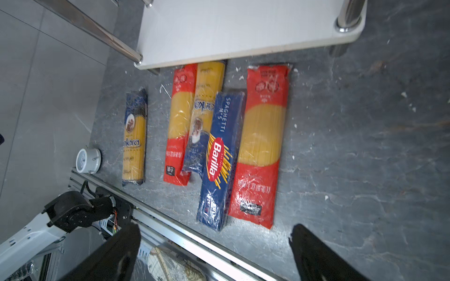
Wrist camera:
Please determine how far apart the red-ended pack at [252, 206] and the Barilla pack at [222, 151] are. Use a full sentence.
The distance of the red-ended pack at [252, 206] from the Barilla pack at [222, 151] is about 111 millimetres.
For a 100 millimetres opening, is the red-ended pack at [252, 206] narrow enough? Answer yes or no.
Yes
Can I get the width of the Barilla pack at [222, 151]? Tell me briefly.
The Barilla pack at [222, 151] is approximately 63 millimetres in width.
